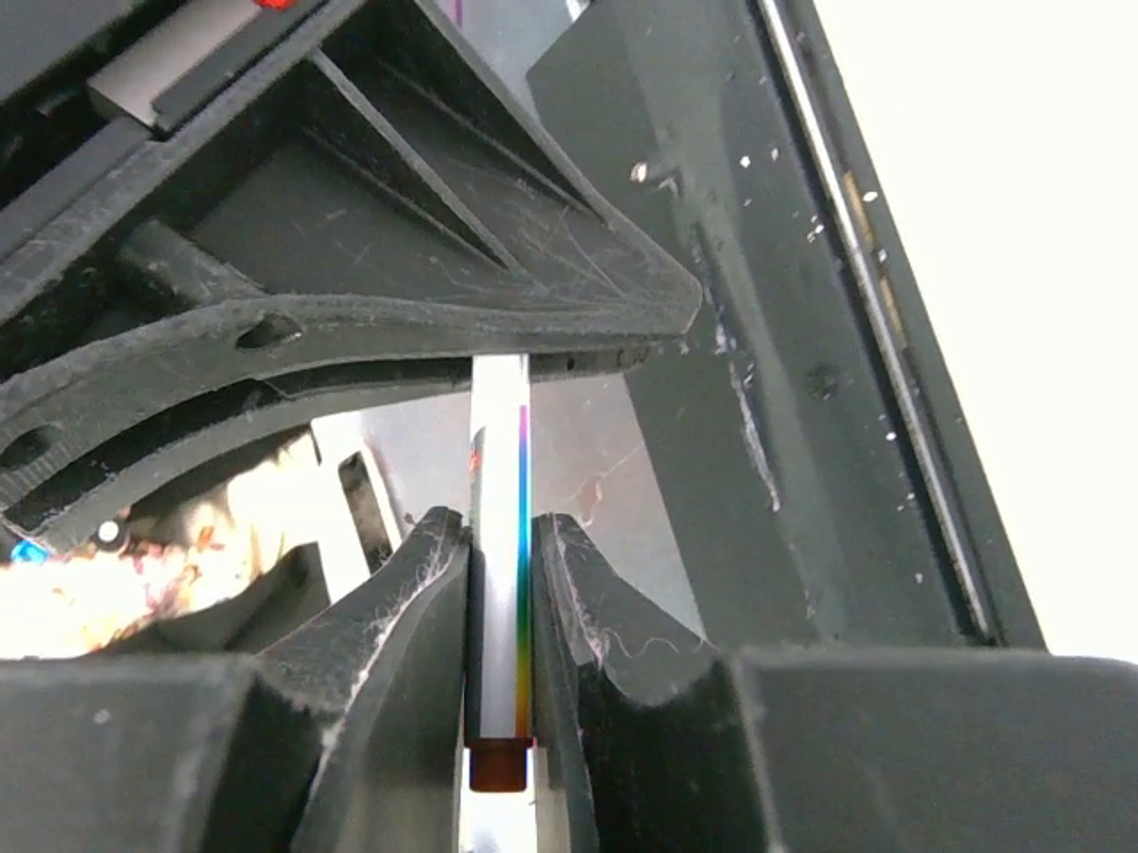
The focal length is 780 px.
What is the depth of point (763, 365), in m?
0.34
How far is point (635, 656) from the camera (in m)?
0.07
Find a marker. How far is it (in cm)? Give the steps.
Pixel: (496, 667)
Opposite edges: (498, 356), (498, 791)
Span in pixels = 791 - 356 = 435 px
Physical span ≈ 7.0 cm
Distance = focal length · physical span / span in pixels = 780 · 7.0 / 435 = 12.6 cm
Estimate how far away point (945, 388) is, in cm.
28.4
